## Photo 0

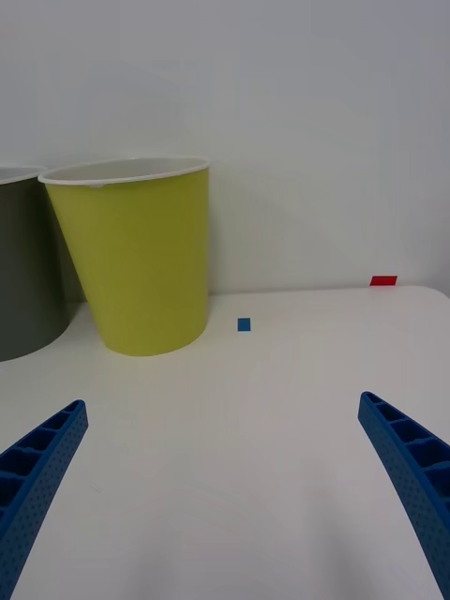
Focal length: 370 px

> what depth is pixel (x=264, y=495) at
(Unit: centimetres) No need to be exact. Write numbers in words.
Thirty centimetres.
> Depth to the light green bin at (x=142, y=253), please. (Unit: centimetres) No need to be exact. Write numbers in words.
Forty-one centimetres.
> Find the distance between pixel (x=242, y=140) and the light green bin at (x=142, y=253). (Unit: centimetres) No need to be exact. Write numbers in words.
Twenty-five centimetres.
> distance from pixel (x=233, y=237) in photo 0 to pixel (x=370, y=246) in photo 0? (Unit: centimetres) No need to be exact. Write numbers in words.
Twenty-three centimetres.
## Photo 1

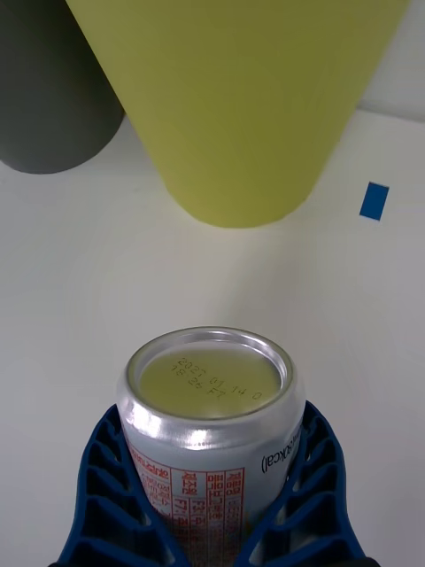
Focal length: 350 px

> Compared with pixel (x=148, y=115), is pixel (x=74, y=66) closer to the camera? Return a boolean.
False
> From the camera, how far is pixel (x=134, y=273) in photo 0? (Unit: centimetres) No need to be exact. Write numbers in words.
Forty-two centimetres.
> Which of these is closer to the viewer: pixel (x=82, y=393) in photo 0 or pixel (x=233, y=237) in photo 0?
Pixel (x=82, y=393) in photo 0.
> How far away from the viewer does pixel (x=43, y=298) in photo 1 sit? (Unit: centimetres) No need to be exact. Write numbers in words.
Thirty-two centimetres.
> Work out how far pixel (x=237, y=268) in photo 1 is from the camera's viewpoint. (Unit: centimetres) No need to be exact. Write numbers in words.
Thirty-one centimetres.
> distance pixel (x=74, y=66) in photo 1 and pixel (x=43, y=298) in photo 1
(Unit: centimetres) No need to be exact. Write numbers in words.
Nineteen centimetres.
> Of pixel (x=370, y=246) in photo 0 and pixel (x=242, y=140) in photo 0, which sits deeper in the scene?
Pixel (x=370, y=246) in photo 0.
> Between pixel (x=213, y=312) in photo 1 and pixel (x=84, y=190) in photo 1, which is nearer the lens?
Pixel (x=213, y=312) in photo 1.
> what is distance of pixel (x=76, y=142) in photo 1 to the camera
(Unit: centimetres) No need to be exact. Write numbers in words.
Thirty-three centimetres.
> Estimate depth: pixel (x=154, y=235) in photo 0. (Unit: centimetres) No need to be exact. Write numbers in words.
Forty centimetres.
